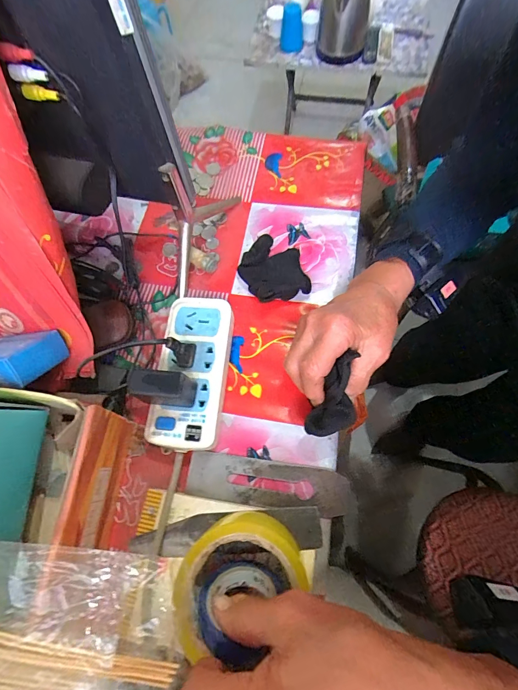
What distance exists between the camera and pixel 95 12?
0.218 meters

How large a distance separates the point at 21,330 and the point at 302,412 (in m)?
0.310

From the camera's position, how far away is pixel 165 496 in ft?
1.050

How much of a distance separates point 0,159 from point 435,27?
4.897 ft

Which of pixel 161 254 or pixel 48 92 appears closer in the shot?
pixel 48 92

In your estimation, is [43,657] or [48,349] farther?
[48,349]

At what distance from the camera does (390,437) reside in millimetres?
1098

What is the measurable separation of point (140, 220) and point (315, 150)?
0.908ft

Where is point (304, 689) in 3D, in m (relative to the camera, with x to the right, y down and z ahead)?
(0.022, 0.171, 0.163)

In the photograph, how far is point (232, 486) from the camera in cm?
34.1

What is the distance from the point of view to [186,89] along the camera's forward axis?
68.84 inches

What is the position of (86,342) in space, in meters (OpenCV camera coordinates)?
(-0.178, -0.003, 0.341)

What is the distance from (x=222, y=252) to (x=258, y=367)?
0.550 feet

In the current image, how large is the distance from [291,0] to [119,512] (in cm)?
146.1

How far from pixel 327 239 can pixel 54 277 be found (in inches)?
12.58

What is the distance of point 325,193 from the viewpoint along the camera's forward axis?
47.4 centimetres

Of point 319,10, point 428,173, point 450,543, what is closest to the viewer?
point 450,543

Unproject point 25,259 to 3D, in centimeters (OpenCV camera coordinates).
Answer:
(-20.3, -7.4, 28.8)

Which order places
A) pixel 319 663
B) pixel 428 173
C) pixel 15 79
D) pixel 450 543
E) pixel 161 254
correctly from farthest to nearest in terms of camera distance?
pixel 428 173
pixel 450 543
pixel 161 254
pixel 15 79
pixel 319 663

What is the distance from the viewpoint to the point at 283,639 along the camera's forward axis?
7.54 inches

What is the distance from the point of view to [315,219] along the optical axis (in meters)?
0.454

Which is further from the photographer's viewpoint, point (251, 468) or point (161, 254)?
point (161, 254)

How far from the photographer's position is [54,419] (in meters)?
0.326
